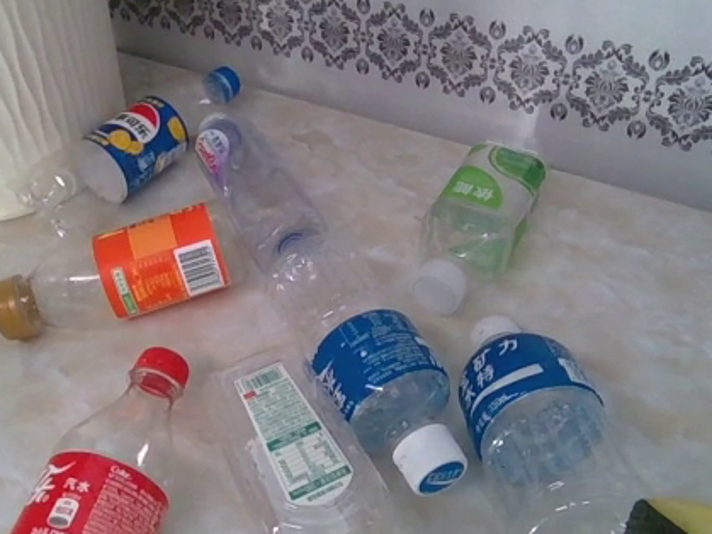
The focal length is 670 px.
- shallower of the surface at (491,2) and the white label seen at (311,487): white label seen at (311,487)
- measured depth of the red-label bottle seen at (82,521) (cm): 27
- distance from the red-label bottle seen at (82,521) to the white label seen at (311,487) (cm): 10
